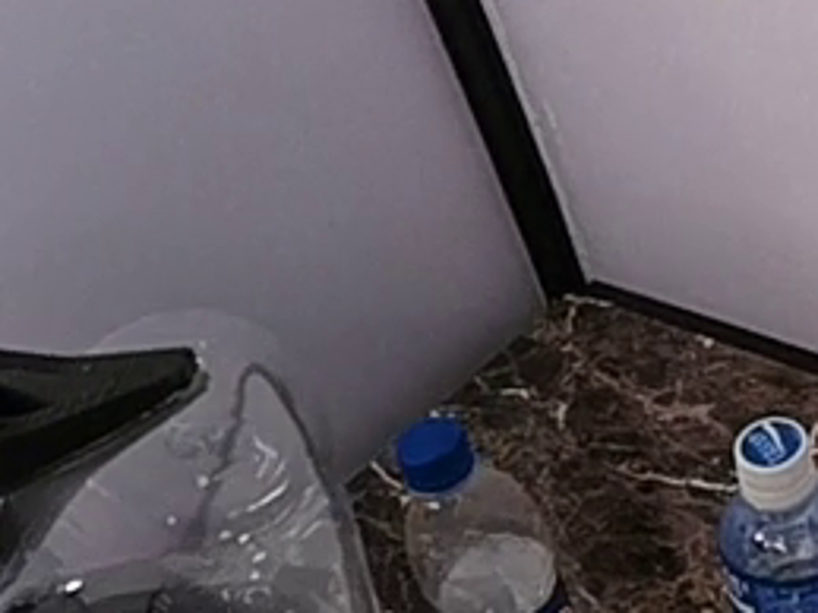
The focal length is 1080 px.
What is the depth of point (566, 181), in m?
0.87
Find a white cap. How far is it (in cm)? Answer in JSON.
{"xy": [775, 450], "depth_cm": 38.5}
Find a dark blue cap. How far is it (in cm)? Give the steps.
Position in the image: (437, 456)
Endpoints: (401, 473), (469, 439)
Apparent size = sqrt((469 - 401)**2 + (473 - 439)**2) = 76 px
Real size ~ 3.1 cm
Distance from the camera = focal length * real size / apparent size = 1080 * 3.1 / 76 = 44.1 cm
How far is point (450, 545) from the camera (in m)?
0.45
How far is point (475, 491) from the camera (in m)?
0.45
